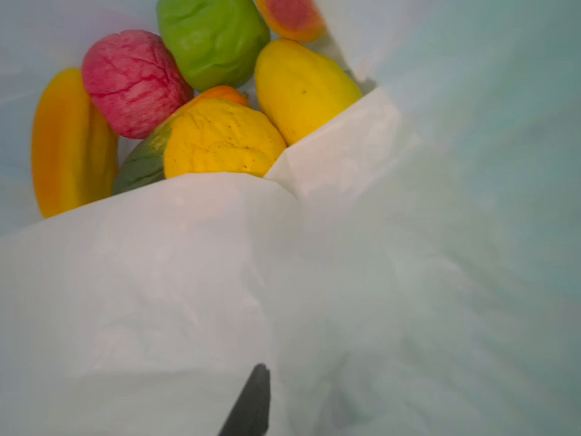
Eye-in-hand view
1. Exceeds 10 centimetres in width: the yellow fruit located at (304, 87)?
no
